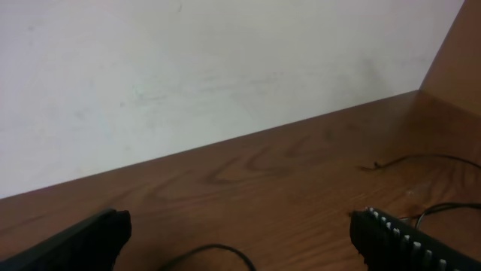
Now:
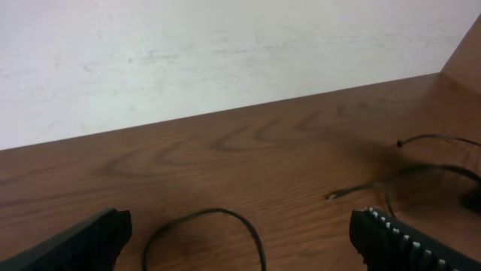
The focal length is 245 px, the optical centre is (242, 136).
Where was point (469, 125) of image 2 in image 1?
[450, 139]
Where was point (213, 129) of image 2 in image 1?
[206, 162]
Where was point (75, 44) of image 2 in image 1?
[69, 94]
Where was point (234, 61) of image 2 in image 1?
[221, 96]
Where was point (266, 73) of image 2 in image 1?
[253, 105]
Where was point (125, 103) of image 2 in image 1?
[118, 144]
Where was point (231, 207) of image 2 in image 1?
[227, 241]
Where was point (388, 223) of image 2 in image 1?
on the gripper
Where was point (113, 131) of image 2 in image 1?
[106, 172]
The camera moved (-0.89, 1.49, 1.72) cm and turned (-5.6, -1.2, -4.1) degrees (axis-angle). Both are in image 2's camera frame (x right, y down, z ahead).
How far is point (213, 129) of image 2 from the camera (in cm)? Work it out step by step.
Match in image 1: (206, 162)
Lens distortion: small
Without the rotation = (206, 162) rotated by (5.6, 1.2, 4.1) degrees = (210, 136)
Shift in y = 136 - 129 = 7 px, too small to triangulate
Depth by eye ~ 53.0 cm
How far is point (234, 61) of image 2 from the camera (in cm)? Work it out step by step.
Match in image 1: (221, 96)
Lens distortion: small
Without the rotation = (221, 96) rotated by (5.6, 1.2, 4.1) degrees = (230, 70)
Shift in y = 70 - 61 = 9 px, too small to triangulate
Depth by eye ~ 50.4 cm
